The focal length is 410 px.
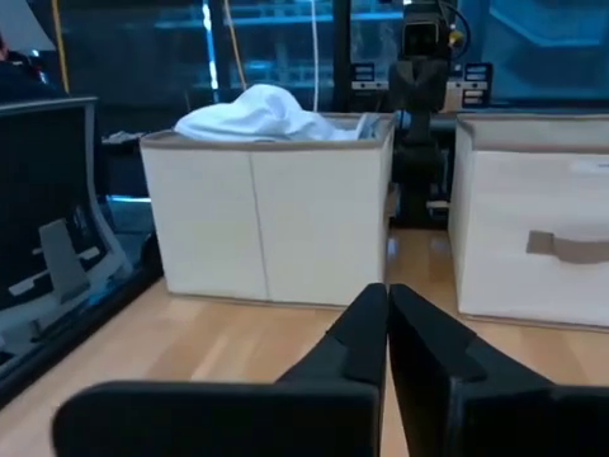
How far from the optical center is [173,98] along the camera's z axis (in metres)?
3.26

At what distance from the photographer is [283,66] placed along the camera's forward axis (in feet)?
9.55

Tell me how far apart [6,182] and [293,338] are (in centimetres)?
115.2

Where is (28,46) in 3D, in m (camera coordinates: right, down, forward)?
(-1.953, -1.295, 3.076)

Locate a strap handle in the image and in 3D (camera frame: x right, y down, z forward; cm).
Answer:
[607,248], at (31.4, 2.0, 39.9)

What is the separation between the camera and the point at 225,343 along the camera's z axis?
0.46m

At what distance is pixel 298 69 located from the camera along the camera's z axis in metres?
2.89

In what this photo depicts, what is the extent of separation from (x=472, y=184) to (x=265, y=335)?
0.909 feet

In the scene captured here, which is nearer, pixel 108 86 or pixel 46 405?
pixel 46 405

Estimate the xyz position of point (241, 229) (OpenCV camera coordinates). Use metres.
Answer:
(-0.072, 0.001, 0.489)

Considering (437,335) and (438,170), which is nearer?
(437,335)

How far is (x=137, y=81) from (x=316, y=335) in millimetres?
3358

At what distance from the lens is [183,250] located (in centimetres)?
52.2

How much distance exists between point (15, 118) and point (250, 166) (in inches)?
41.60

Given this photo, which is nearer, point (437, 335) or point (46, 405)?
point (437, 335)

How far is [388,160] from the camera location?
1.671 ft

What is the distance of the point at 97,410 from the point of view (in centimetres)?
3.6

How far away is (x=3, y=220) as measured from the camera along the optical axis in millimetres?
1244
